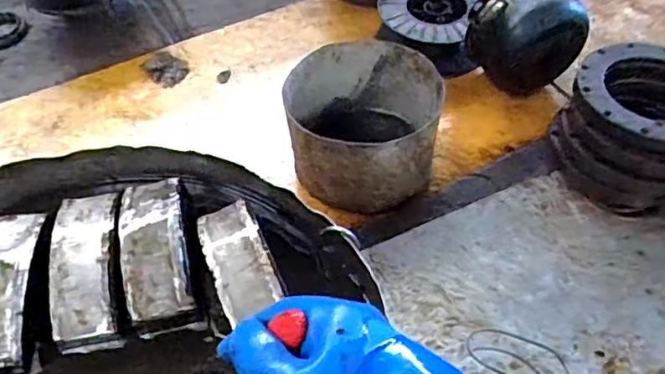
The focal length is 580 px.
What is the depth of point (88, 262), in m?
0.573
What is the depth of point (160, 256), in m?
0.570
